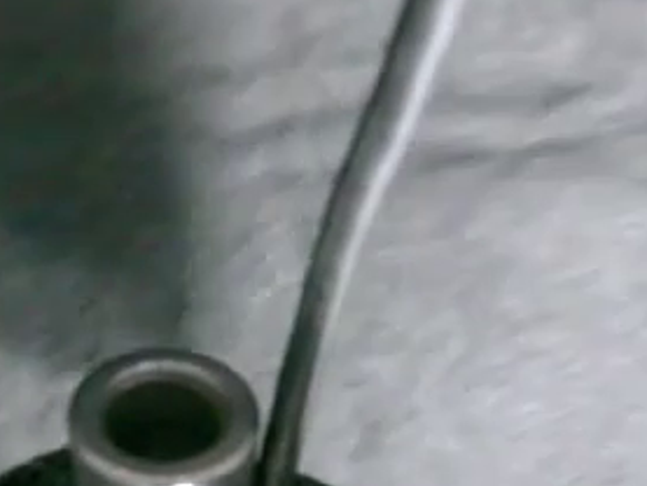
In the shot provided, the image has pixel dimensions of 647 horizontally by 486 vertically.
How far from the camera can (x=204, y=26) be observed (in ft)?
0.398

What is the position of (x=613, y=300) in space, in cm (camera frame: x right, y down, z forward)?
(3.8, 0.8, 14.6)

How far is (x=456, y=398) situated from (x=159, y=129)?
58 millimetres

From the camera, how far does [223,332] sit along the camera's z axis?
0.144 m

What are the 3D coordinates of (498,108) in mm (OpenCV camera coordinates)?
(20, -16, 130)

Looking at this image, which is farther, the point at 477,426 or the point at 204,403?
the point at 477,426

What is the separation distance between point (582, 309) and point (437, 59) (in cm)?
4.2

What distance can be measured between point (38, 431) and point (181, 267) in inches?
1.45

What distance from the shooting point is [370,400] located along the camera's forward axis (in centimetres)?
15.3

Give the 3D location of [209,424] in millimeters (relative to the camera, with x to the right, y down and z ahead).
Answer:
(-12, 20, 115)

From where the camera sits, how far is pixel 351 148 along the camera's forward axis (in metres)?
0.131

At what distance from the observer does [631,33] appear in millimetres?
126

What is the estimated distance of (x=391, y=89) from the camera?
127mm

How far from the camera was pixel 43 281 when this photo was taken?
138 millimetres

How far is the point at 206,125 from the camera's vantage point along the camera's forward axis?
128 millimetres

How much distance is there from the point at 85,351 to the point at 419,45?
0.199 feet

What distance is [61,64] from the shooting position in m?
0.122

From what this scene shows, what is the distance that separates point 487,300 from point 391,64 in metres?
0.036

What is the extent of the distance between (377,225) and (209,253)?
0.071 feet
